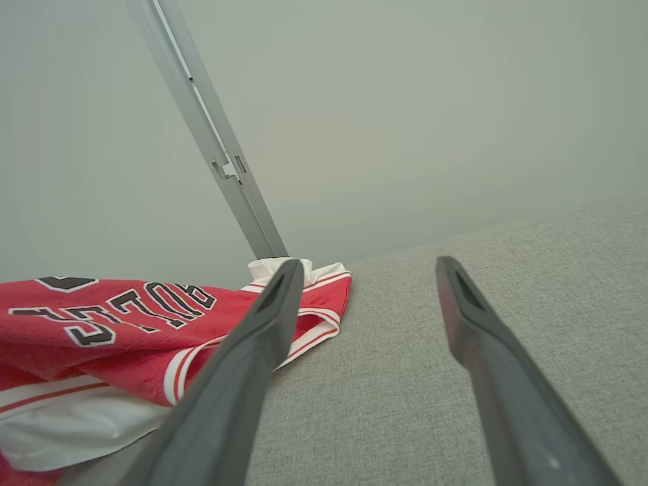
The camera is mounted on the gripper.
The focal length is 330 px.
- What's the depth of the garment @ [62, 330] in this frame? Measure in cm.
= 24
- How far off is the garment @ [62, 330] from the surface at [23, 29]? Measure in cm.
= 67
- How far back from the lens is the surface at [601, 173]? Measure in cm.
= 60
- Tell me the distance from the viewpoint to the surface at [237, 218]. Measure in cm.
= 73
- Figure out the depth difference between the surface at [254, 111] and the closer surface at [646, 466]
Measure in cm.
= 49
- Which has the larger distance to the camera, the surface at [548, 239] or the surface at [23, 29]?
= surface at [23, 29]
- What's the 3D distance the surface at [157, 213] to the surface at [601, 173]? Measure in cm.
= 92
